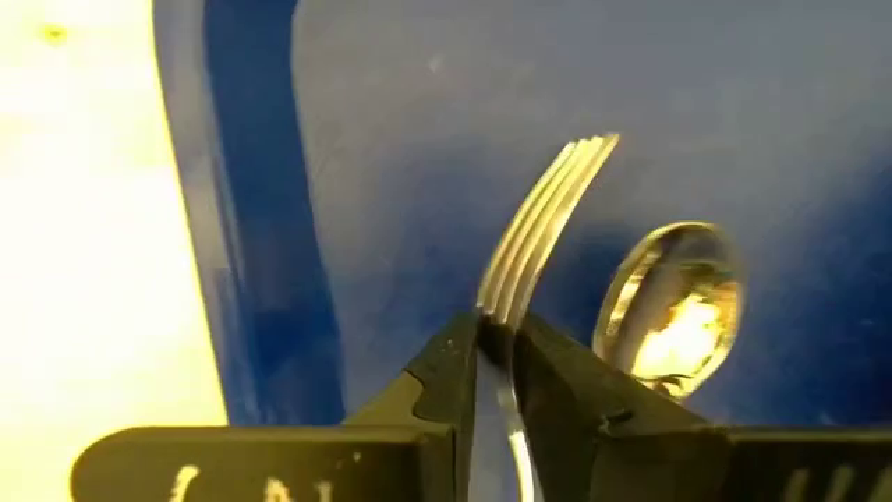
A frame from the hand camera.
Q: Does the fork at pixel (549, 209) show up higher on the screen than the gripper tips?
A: yes
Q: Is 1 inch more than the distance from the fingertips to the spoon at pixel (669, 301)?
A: no
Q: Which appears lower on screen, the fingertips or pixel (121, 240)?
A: the fingertips
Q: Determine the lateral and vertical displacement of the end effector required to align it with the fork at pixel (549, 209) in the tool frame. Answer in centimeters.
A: 1.4 to the right, 2.8 up
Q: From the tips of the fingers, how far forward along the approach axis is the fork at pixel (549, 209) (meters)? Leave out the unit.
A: 0.011
